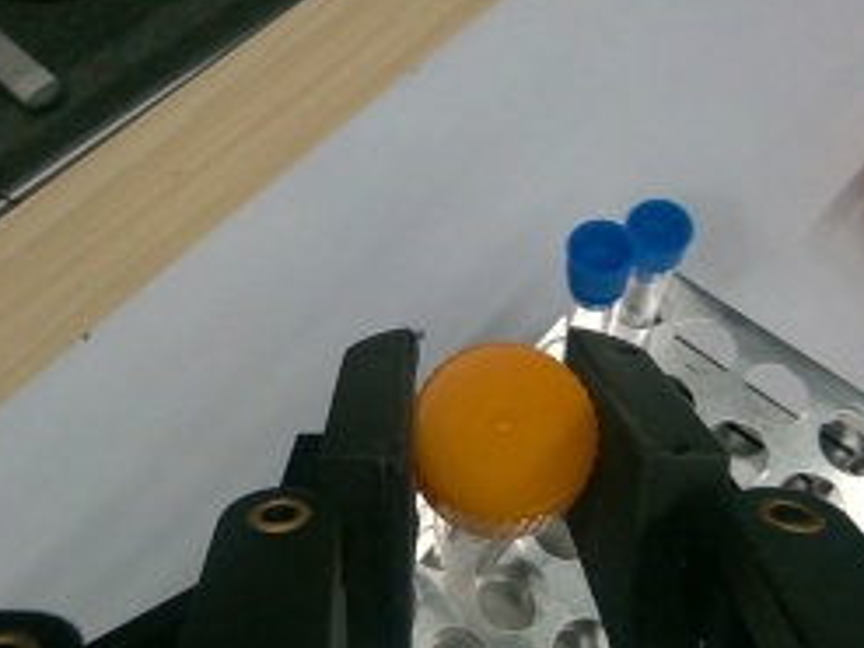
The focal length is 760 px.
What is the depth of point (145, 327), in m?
0.32
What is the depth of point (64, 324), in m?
0.34
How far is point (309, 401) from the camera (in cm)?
29.9
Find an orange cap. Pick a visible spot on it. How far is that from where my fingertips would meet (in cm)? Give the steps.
Where the fingertips would meet: pixel (484, 394), depth ≈ 11.4 cm
Orange cap: pixel (505, 411), depth ≈ 8.9 cm
Forward = object depth − fingertip depth = 8.9 − 11.4 = -2.5 cm
Right of the fingertips ≈ 0.0 cm
Down from the fingertips ≈ 0.0 cm
Total distance = √(forward² + right² + down²) = √((-2.5)² + 0.0² + 0.0²) = 2.5 cm
